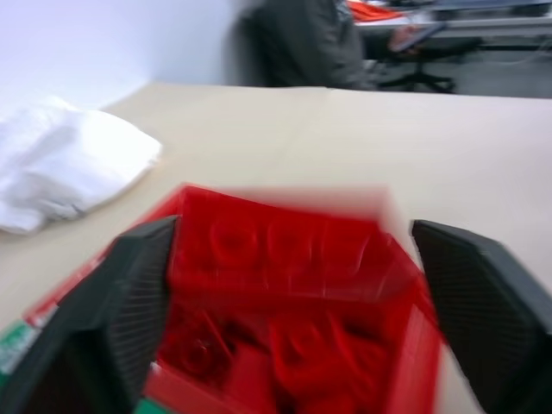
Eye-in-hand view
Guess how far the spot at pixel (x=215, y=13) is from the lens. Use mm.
The camera is 808 millimetres from the spot at pixel (x=215, y=13).
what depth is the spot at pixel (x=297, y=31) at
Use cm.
Approximately 87.5 centimetres.
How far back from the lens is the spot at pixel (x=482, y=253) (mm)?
About 70 millimetres.
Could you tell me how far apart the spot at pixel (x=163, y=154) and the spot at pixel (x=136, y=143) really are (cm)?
approx 7.3 centimetres
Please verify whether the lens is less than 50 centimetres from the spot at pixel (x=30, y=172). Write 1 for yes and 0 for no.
1
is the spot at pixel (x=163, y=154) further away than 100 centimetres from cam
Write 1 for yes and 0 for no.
0
